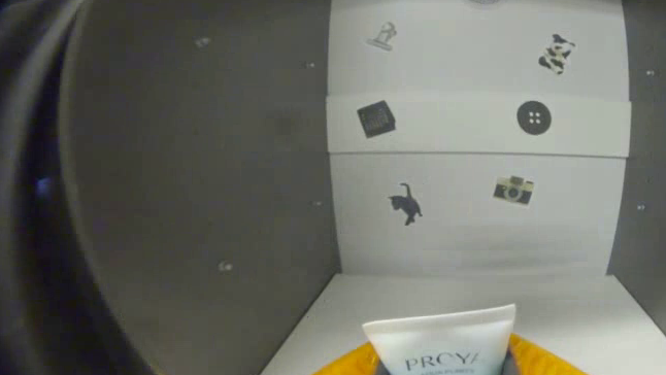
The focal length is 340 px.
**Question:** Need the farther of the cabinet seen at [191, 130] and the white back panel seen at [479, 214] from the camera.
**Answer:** Given the cabinet seen at [191, 130] and the white back panel seen at [479, 214], the farther one from the lens is the white back panel.

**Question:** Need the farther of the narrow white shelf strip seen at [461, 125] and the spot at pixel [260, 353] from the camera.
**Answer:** Given the narrow white shelf strip seen at [461, 125] and the spot at pixel [260, 353], the farther one from the lens is the narrow white shelf strip seen at [461, 125].

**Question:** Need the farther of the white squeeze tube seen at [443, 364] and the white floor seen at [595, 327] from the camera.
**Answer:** Given the white squeeze tube seen at [443, 364] and the white floor seen at [595, 327], the farther one from the lens is the white floor.

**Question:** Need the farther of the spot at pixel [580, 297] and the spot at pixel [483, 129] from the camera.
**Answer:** Given the spot at pixel [580, 297] and the spot at pixel [483, 129], the farther one from the lens is the spot at pixel [483, 129].

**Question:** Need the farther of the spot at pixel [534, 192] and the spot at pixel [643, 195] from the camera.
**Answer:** Given the spot at pixel [534, 192] and the spot at pixel [643, 195], the farther one from the lens is the spot at pixel [534, 192].

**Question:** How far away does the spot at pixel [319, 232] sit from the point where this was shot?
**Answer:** The distance between the camera and the spot at pixel [319, 232] comes out to 14.3 in.

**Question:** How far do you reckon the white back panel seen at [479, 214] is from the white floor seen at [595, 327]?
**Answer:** Going straight from the white back panel seen at [479, 214] to the white floor seen at [595, 327] covers 7.4 in.

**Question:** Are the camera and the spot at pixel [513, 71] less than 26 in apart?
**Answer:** yes

